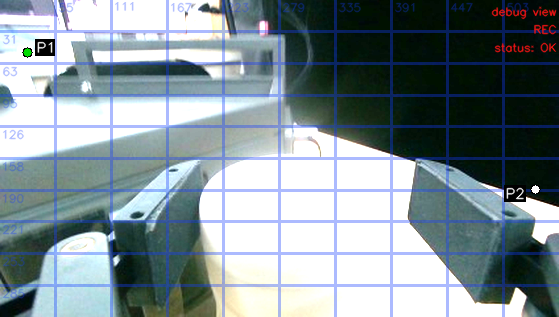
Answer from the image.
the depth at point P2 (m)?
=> 0.815
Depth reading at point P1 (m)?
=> 1.268
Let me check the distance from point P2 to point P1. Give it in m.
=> 1.997
